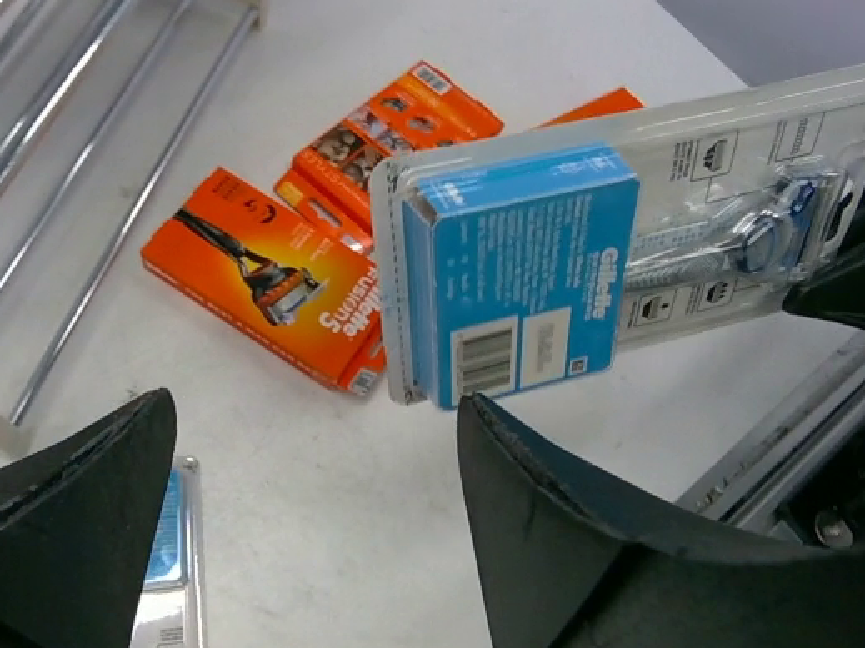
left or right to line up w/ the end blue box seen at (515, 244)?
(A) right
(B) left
(A) right
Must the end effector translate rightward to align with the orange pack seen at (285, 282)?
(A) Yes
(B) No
(B) No
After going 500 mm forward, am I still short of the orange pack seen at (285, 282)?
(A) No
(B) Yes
(A) No
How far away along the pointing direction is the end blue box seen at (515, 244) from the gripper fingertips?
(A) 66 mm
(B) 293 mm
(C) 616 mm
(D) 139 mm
(A) 66 mm
